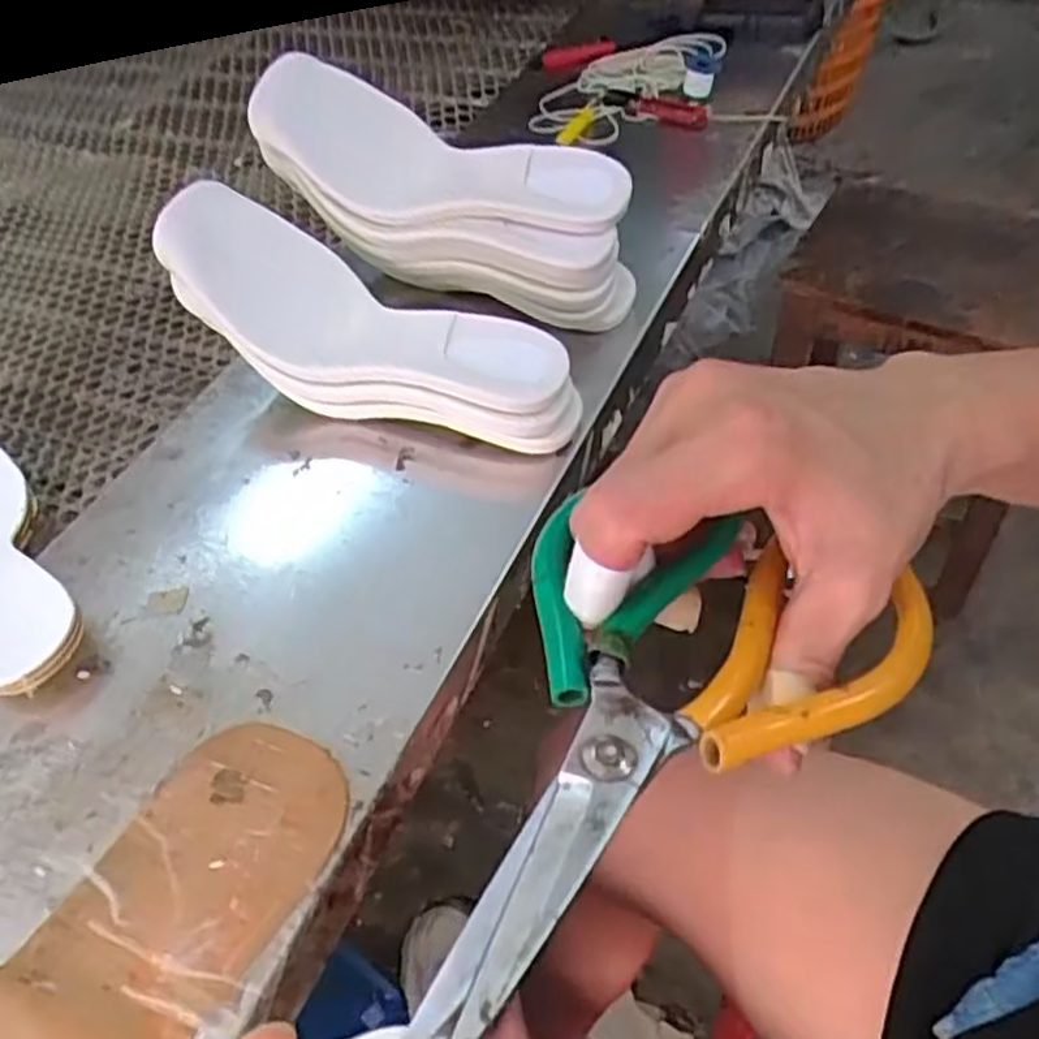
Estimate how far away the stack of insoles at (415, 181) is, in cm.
51.4
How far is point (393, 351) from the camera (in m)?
0.434
